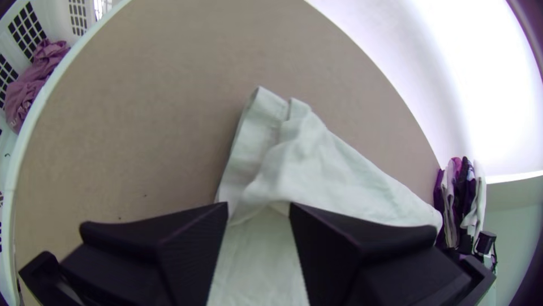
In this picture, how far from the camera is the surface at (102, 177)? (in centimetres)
~12.4 centimetres
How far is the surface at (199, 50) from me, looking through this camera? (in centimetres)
~17.3 centimetres
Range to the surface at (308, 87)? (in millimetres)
~228 millimetres
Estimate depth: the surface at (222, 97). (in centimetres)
~17.8 centimetres
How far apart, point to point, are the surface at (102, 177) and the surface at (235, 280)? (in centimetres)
~15.0 centimetres
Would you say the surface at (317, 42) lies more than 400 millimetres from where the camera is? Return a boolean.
false
